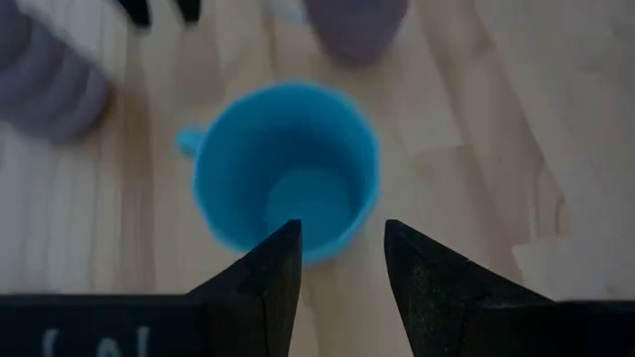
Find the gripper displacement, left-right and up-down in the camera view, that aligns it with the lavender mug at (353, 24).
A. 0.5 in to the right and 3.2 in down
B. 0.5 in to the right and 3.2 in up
B. 0.5 in to the right and 3.2 in up
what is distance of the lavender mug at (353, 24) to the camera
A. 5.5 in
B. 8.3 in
B. 8.3 in
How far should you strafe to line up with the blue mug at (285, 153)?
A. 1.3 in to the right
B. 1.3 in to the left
B. 1.3 in to the left
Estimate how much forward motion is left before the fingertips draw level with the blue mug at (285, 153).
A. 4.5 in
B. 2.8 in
A. 4.5 in
